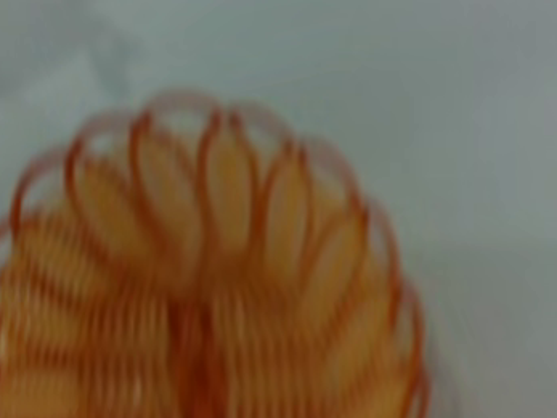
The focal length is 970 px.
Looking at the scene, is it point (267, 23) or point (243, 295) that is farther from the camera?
point (267, 23)

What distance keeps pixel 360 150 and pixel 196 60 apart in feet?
0.30

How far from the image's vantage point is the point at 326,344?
12.57 inches

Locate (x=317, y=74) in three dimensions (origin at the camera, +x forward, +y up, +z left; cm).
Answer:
(43.9, 5.9, -1.7)

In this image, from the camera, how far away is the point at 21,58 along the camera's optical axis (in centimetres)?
45.3

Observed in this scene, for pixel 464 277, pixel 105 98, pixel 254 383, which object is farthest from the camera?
pixel 105 98

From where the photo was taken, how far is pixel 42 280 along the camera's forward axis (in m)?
0.32

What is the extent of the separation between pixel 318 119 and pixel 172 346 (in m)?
0.14

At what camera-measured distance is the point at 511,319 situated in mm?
356

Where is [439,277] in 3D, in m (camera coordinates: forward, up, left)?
(0.369, -0.026, -0.061)

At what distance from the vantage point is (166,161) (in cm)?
34.9

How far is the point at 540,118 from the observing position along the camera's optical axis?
1.368ft

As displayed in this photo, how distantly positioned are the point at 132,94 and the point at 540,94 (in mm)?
177

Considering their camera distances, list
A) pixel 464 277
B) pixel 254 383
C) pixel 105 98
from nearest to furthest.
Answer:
pixel 254 383 → pixel 464 277 → pixel 105 98

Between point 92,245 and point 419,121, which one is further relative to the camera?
point 419,121

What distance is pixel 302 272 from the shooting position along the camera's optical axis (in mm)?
334

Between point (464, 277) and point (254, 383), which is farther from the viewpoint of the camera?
point (464, 277)

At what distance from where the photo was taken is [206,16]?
0.47 meters

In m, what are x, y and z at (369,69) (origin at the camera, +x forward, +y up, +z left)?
(0.439, 0.061, -0.040)

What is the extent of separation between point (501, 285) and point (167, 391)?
0.13 metres

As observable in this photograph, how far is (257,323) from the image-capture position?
1.077ft

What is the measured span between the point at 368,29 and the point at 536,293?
0.511 feet

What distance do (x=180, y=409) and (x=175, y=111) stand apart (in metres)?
0.16
